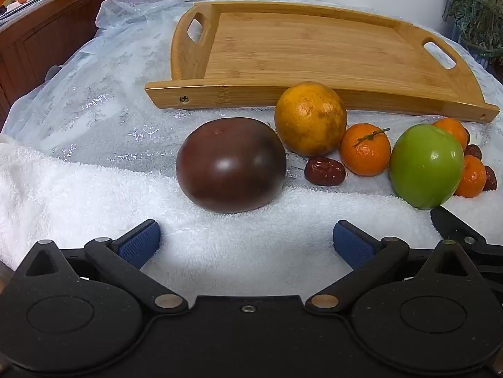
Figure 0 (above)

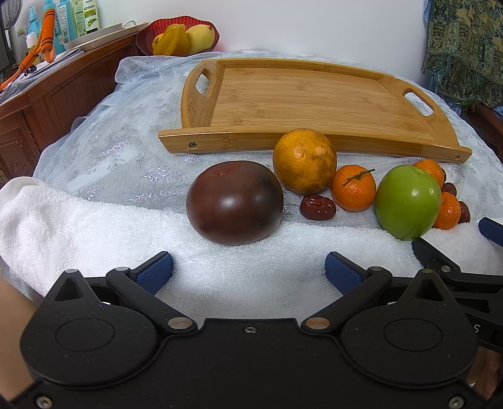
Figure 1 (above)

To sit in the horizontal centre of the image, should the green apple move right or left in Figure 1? Left
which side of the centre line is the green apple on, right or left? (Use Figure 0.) Right
